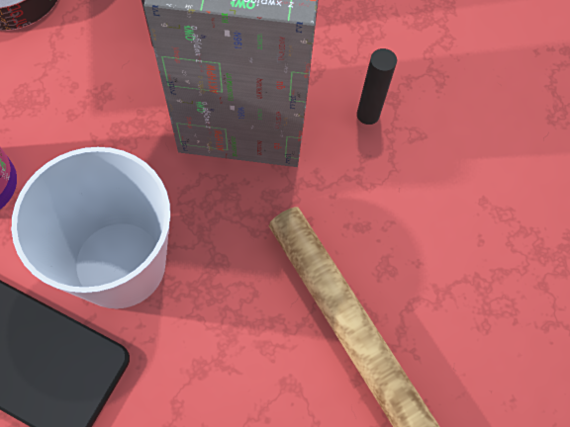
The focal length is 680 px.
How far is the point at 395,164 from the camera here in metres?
0.509

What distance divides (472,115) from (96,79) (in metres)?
0.291

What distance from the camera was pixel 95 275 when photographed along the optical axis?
0.463m

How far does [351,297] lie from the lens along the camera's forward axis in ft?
1.456

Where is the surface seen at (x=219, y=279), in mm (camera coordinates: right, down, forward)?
(-45, 45, 469)

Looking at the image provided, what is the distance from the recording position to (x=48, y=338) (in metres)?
0.441

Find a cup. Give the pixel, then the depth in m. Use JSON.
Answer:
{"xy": [95, 226], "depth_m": 0.471}

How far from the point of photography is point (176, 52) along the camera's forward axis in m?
0.390

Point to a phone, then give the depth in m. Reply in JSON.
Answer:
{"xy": [13, 352], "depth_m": 0.437}

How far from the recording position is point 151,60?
53.7 centimetres

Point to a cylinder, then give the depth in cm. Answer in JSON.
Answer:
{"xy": [376, 85], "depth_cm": 47.3}

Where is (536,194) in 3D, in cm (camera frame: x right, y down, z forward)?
(18.4, -1.4, 50.3)

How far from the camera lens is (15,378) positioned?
1.413ft

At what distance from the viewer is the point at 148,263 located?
0.382 metres

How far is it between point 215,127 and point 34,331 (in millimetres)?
181
